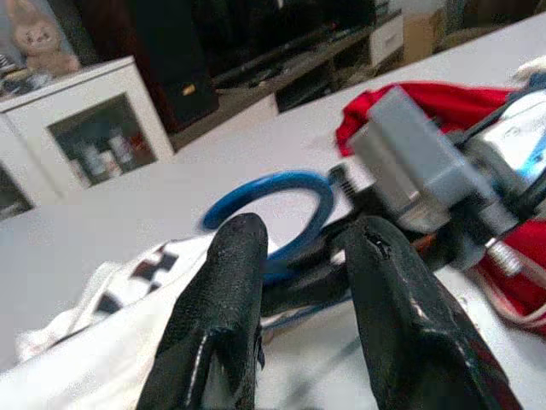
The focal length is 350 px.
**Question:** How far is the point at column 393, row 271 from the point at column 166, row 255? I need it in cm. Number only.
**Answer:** 30.6

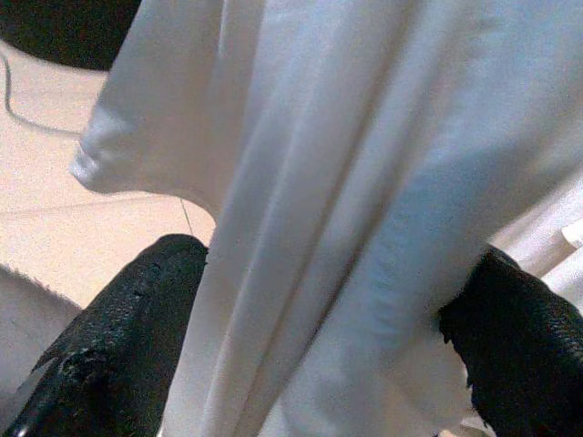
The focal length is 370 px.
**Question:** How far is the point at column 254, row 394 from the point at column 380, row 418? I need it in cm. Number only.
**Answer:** 3.4

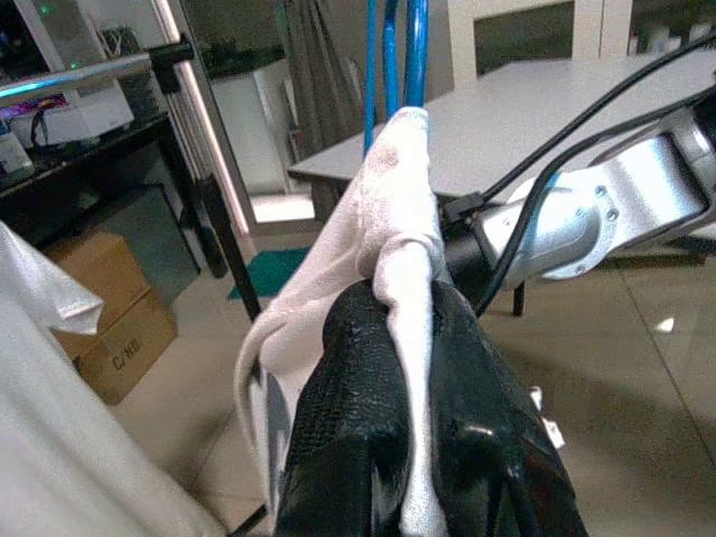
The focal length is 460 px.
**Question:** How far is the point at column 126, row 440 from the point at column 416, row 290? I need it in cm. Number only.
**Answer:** 79.3

